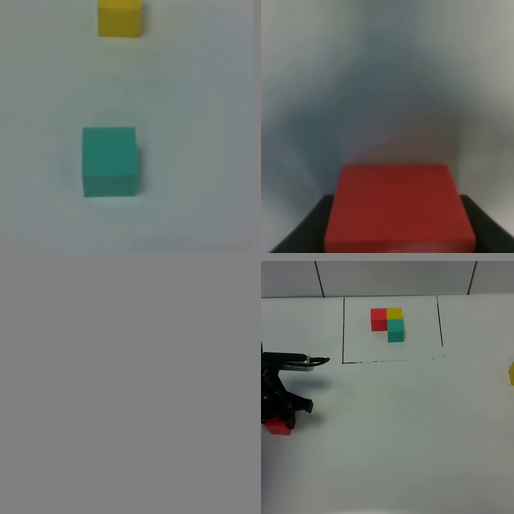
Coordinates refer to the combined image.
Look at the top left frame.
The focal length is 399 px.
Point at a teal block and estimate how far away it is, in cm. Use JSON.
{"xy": [110, 161], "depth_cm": 33.9}
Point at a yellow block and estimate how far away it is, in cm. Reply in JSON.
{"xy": [120, 6], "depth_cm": 43.8}
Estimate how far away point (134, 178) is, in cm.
33.6
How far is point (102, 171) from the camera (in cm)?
33.5
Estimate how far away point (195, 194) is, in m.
0.35
